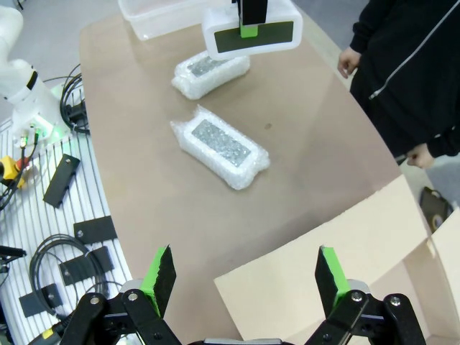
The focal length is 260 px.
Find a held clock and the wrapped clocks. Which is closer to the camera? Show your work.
Held clock: pixel (277, 32), depth ≈ 30.9 cm
Wrapped clocks: pixel (223, 147), depth ≈ 45.2 cm
Compare the depths: 30.9 < 45.2
Answer: held clock
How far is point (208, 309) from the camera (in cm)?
40.6
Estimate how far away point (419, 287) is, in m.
0.395
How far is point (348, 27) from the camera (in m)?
1.896
